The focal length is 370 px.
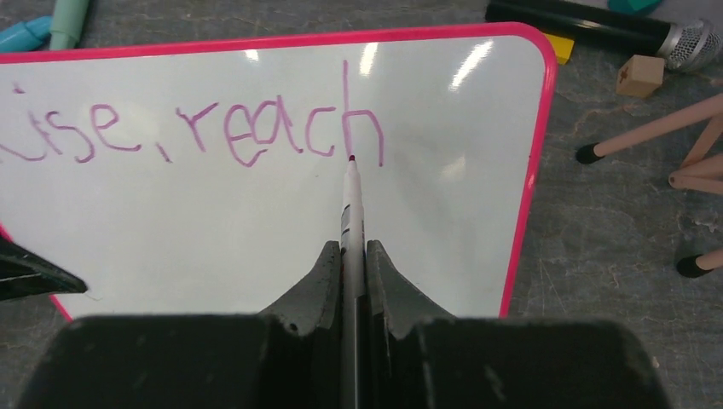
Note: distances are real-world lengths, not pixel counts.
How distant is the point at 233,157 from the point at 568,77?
388 millimetres

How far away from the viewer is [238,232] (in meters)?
0.27

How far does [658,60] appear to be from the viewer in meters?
0.38

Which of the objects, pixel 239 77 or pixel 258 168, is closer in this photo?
pixel 239 77

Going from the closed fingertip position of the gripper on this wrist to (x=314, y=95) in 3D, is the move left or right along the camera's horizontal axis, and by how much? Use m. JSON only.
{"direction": "left", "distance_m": 0.025}

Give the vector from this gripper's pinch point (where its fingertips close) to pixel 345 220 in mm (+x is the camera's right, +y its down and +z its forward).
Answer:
(-5, -11, 7)

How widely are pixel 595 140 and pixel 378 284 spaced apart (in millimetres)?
405

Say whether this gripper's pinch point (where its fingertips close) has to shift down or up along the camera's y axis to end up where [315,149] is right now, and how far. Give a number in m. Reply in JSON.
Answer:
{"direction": "up", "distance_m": 0.052}

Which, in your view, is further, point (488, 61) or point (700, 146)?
point (700, 146)

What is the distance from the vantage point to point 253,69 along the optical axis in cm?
20.5

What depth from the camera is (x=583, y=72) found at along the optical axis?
419 mm

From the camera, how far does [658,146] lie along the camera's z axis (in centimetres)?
39.1

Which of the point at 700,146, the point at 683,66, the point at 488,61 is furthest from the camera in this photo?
the point at 683,66

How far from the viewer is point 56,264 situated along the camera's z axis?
1.054 feet

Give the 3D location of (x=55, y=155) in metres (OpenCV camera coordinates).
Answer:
(-0.211, -0.035, 0.253)

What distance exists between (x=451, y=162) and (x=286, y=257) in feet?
0.47

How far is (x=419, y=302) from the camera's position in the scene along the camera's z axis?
8.6 centimetres

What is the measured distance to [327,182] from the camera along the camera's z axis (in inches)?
9.47

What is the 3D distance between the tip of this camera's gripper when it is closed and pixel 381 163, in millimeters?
91

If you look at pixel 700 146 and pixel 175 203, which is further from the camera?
pixel 700 146

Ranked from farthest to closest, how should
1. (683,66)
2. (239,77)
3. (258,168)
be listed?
(683,66) → (258,168) → (239,77)

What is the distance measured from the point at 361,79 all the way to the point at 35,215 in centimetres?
28.2

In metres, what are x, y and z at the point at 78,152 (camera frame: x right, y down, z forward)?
(-0.193, -0.036, 0.250)

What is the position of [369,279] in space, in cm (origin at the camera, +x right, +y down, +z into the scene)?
(0.3, 2.1, 10.7)

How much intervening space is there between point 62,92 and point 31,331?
358 mm

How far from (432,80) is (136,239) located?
0.25 metres

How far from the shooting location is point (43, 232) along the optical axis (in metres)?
0.30
